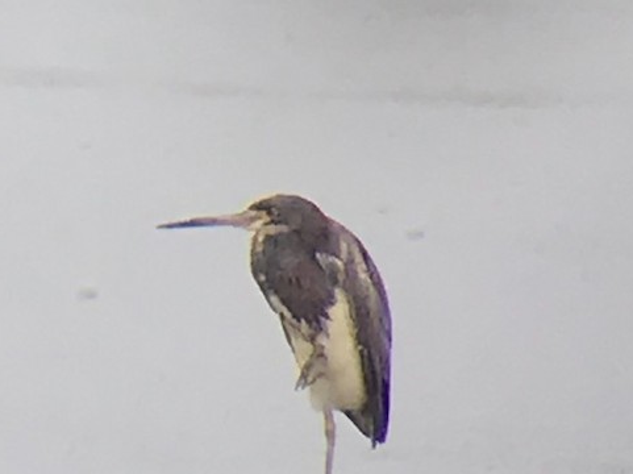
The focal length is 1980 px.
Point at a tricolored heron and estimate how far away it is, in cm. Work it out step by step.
Location: (323, 311)
Endpoints: (273, 195), (379, 444)
Span in pixels = sqrt((379 - 273)**2 + (444 - 195)**2) = 271 px
True span ~ 29.3 cm
Distance = focal length * true span / span in pixels = 1980 * 29.3 / 271 = 214.1 cm
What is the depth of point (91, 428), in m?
2.236
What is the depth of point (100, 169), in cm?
220.9
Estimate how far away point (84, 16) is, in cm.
219.2
